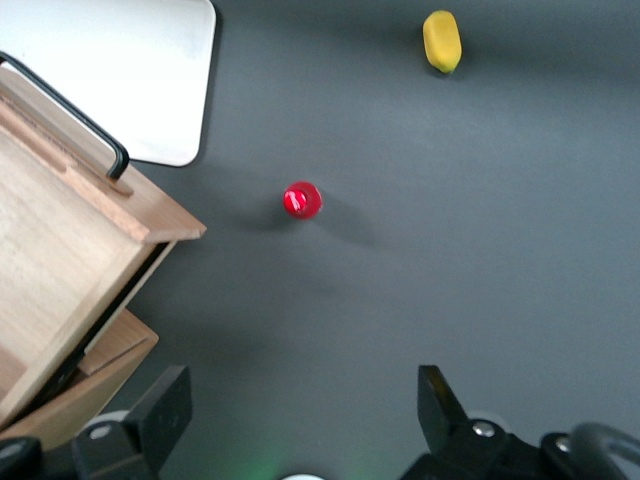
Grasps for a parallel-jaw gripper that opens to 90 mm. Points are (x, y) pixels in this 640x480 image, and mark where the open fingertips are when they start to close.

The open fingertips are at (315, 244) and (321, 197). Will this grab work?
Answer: No

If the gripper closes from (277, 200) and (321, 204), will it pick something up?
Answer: Yes

